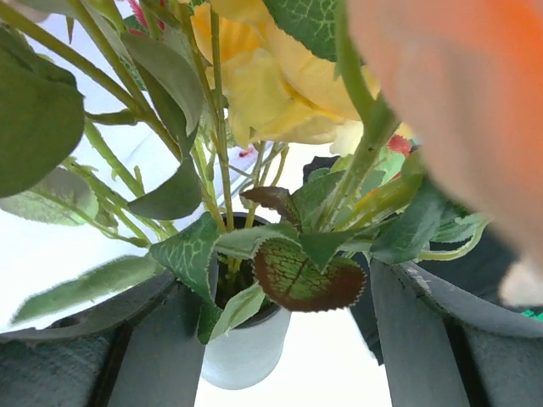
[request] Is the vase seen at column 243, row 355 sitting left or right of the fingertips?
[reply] Left
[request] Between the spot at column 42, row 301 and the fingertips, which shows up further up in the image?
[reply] The fingertips
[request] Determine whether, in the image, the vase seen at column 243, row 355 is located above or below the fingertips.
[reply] Below
